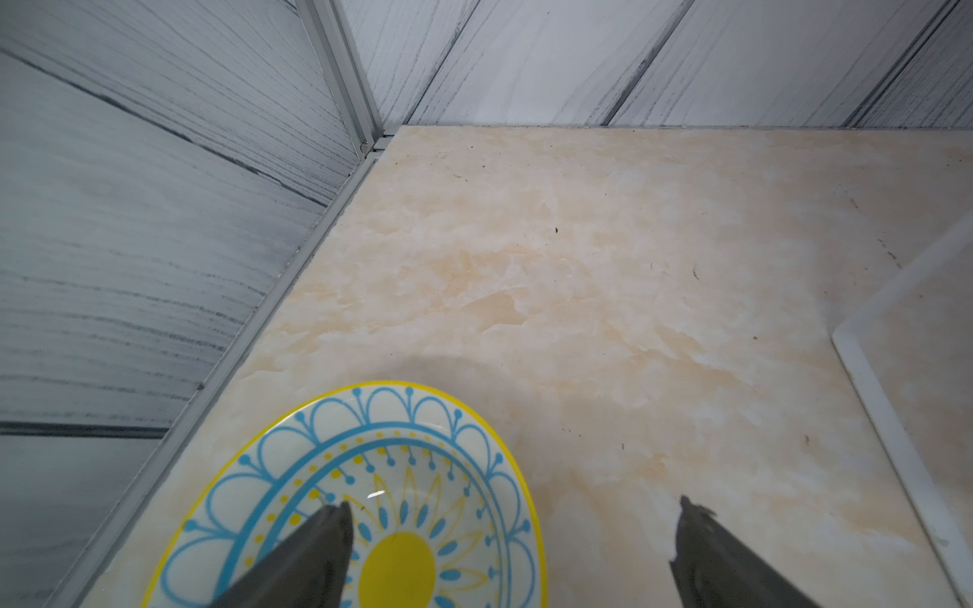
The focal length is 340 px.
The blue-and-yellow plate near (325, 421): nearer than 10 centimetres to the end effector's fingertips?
Yes.
